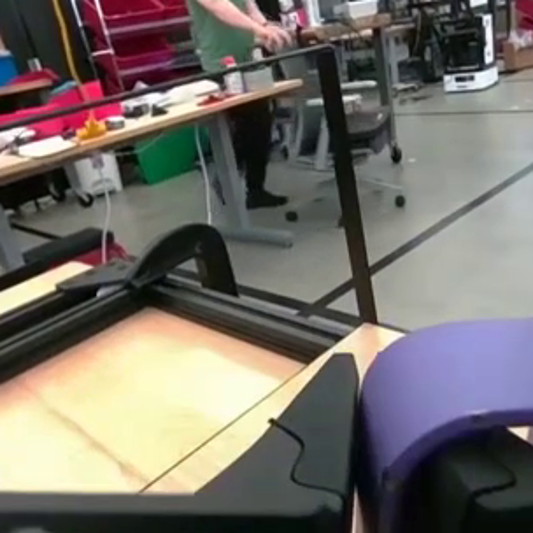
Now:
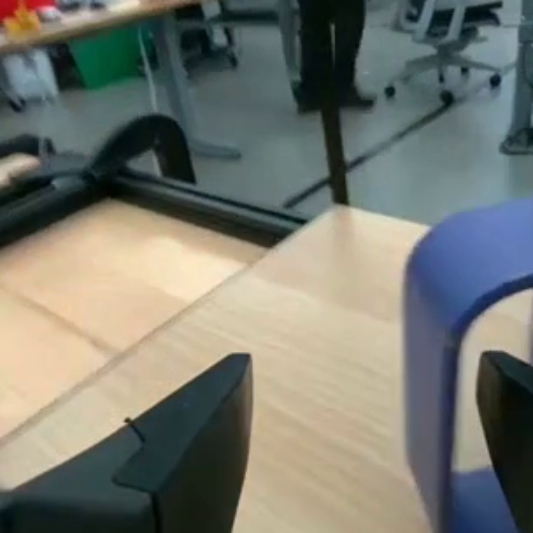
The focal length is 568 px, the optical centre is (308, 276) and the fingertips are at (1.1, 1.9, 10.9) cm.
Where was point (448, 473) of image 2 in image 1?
out of view
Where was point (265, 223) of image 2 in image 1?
[298, 337]
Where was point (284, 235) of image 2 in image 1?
[316, 352]
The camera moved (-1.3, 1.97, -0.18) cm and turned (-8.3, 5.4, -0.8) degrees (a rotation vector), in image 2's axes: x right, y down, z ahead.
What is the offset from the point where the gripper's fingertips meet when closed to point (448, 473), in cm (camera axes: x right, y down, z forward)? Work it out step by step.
Match in image 1: out of view, so can't triangulate
Estimated depth: about 10.2 cm
Right of the camera = (x - centre x) * depth / focal length = (448 - 308) * 10.2 / 568 = 2.5 cm
Down from the camera = (y - centre y) * depth / focal length = (473 - 276) * 10.2 / 568 = 3.5 cm
From the fingertips = (right, down, depth) - fingertips = (2.5, 3.5, 10.2) - (1.1, 1.9, 10.9) = (1.4, 1.6, -0.7) cm
Is that point where the fingertips would close? maybe
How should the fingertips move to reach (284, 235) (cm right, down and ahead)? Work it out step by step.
Match in image 1: (316, 352)
Lens distortion: small
With the camera's turn undone = (316, 352) rotated by (8.3, -5.4, 0.8) degrees = (262, 269)
Parallax in y = 269 - 235 = 34 px
Pixels from centre = 269 - 276 = -7 px
Depth = (focal length * move down - pixels from centre * move ahead) / parallax = (568 * 1.97 - (-7) * (-0.18)) / 34 = (1118.96 - 1.26) / 34 = 1117.7 / 34 = 32.9 cm
Right of the camera = (x - centre x) * depth / focal length = (284 - 308) * 32.9 / 568 = -1.4 cm
Down from the camera = (y - centre y) * depth / focal length = (235 - 276) * 32.9 / 568 = -2.4 cm
From the fingertips = (right, down, depth) - fingertips = (-1.4, -2.4, 32.9) - (1.1, 1.9, 10.9) = (-2.5, -4.3, 22.0) cm
Is that point where the fingertips would close? no
